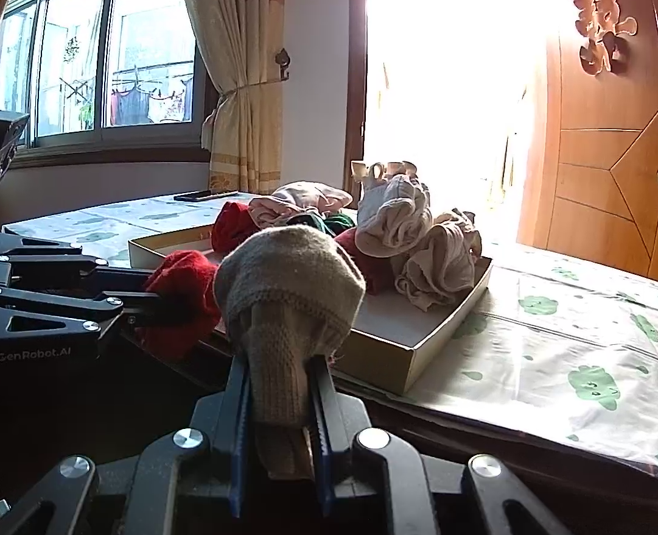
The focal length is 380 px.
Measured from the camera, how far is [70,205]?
1392mm

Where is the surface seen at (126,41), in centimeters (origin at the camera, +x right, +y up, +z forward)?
(-90.7, 107.5, 133.0)

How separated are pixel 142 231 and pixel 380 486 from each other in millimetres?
526

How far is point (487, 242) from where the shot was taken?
618 millimetres

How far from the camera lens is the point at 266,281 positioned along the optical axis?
0.106 m

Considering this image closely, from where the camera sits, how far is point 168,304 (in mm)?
186

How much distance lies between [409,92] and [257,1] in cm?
172.1

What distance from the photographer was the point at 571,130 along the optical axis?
1029 mm

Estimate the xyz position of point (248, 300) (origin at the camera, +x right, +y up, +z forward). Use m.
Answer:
(-0.023, -0.009, 0.106)

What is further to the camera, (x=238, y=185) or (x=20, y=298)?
(x=238, y=185)

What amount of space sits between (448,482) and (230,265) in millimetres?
88

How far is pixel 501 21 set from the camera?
2211 mm

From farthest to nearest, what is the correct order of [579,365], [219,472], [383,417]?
[579,365]
[383,417]
[219,472]

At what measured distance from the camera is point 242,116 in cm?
121.9

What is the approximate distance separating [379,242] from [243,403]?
0.247m

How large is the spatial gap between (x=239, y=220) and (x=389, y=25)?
97.07 inches

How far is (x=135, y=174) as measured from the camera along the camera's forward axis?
1.336m

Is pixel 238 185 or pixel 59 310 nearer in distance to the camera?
pixel 59 310

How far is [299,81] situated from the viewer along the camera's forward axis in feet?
4.119

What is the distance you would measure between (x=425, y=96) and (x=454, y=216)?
2.585 m

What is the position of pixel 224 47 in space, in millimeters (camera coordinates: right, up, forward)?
(-347, 794, 1139)

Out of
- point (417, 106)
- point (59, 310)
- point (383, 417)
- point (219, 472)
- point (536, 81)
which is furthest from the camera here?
point (417, 106)

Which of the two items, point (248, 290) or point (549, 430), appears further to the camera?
point (549, 430)
